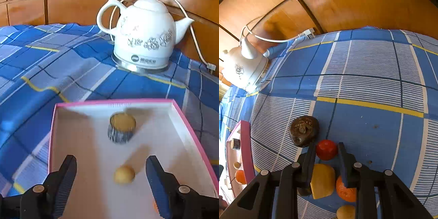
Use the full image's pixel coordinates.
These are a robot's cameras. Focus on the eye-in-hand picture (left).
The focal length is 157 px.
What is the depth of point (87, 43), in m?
0.41
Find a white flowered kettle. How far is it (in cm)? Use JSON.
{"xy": [145, 33], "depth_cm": 29.0}
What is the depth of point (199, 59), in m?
0.44
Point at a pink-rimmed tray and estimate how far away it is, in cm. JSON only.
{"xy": [145, 211], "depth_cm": 15.1}
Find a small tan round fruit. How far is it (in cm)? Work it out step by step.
Position in the image: (124, 174)
Edges: (113, 174), (135, 174)
Span in the image = 135 − 113 = 22 px
Actual span ≈ 2.4 cm
Depth = focal length × actual span / span in the image = 157 × 2.4 / 22 = 17.1 cm
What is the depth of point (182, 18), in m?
0.38
